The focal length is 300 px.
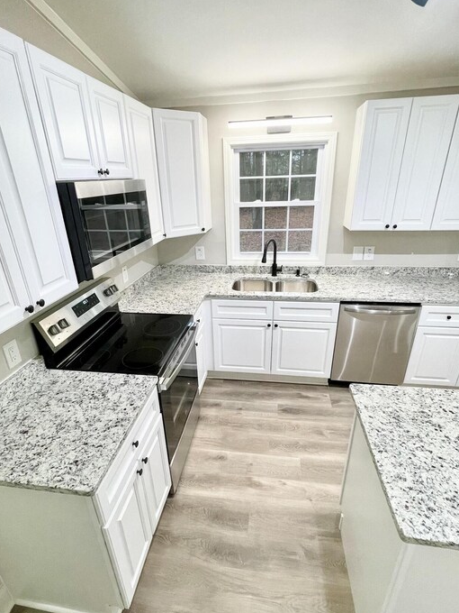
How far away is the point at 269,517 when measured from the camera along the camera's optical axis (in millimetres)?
1685

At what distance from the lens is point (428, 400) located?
1.25 m

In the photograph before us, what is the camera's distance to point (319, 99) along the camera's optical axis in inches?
102

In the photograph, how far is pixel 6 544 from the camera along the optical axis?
1136 millimetres

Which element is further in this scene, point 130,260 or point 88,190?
point 130,260

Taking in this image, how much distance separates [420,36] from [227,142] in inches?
58.4

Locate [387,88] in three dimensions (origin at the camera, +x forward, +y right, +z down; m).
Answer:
(2.48, 1.27, -1.74)

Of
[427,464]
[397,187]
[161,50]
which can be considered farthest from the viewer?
[397,187]

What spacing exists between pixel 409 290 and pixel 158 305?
2.11 meters

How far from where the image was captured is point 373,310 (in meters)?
2.44

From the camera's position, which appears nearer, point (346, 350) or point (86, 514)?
point (86, 514)

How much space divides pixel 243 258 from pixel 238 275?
0.20 meters

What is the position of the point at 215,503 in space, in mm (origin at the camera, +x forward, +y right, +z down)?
(1763, -87, 1211)

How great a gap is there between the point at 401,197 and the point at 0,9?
8.92 ft

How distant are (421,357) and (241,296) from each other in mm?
1627

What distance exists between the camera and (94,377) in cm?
144

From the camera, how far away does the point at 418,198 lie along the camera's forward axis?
2476mm

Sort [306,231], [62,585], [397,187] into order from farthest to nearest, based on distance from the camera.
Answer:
[306,231], [397,187], [62,585]

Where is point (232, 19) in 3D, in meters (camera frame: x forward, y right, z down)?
(1.67, 0.02, -1.55)

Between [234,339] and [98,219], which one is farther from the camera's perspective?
[234,339]

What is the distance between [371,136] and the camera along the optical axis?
7.79 feet

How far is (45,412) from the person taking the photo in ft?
3.94

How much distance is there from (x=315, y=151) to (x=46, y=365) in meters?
2.75
